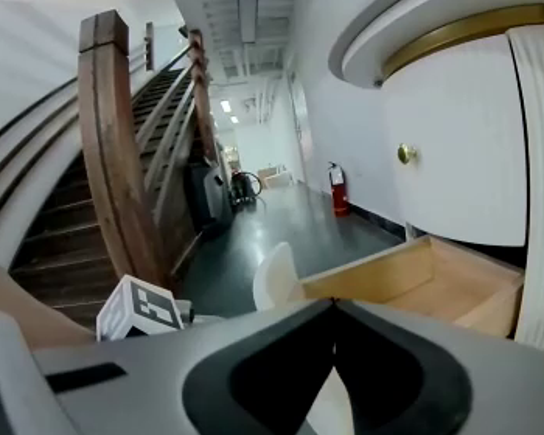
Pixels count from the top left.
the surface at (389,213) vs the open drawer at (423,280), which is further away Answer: The surface at (389,213).
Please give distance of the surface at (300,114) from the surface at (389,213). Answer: Approximately 237 centimeters.
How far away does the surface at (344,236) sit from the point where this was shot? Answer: Approximately 153 centimeters.
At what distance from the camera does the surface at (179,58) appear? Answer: Approximately 178 centimeters.
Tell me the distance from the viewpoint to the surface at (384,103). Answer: Approximately 29 centimeters.
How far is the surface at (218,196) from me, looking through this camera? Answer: Approximately 235 centimeters.
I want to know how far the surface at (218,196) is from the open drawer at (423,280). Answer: Approximately 213 centimeters.
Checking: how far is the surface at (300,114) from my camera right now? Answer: Approximately 317 centimeters.
